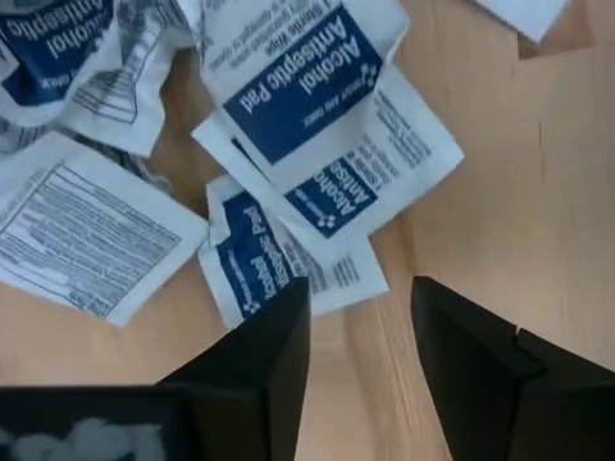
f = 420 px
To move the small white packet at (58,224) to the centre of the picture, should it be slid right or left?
Right.
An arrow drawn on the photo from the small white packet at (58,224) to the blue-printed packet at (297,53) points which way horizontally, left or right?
Right.
